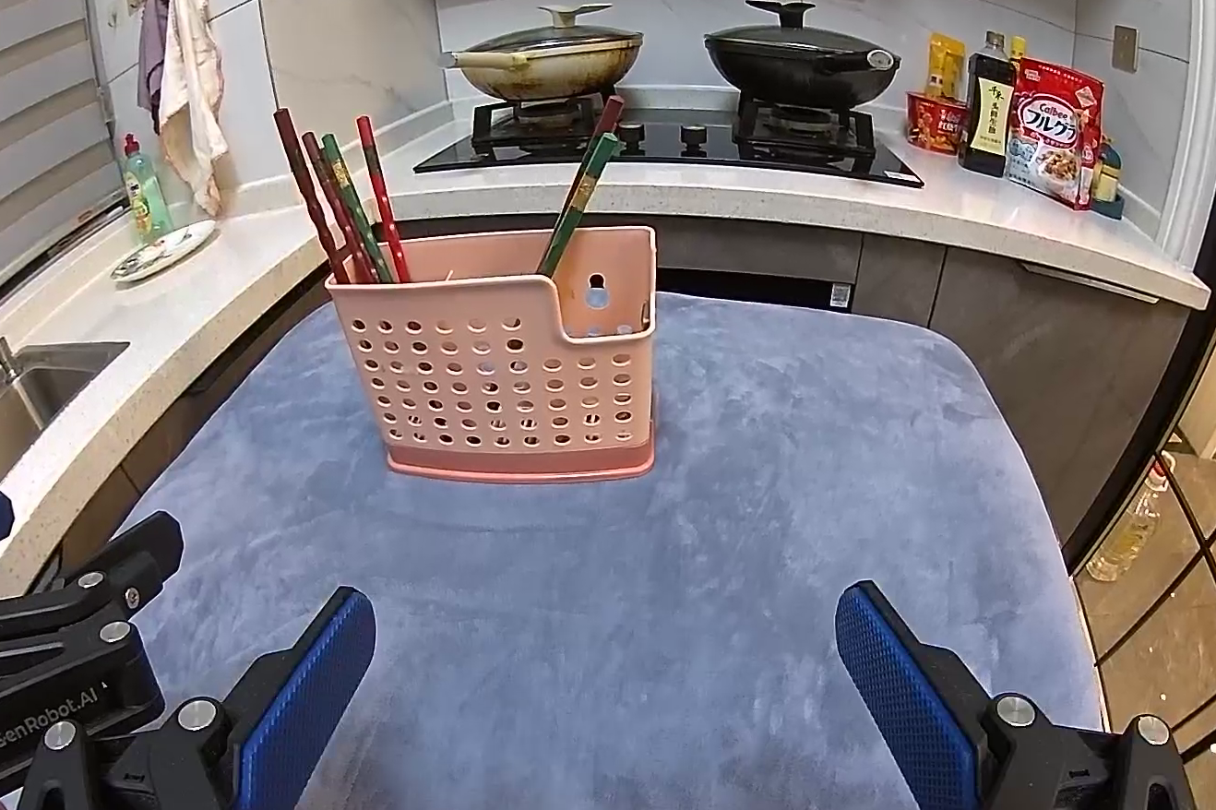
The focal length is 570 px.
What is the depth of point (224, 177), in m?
0.72
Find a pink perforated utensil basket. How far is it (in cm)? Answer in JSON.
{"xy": [502, 374], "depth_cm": 31.6}
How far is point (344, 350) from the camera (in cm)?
50.6
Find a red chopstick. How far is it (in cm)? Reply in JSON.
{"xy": [281, 115], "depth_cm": 23.3}
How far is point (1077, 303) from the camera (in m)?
0.60
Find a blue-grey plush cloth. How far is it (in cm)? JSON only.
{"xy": [604, 773], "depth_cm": 22.9}
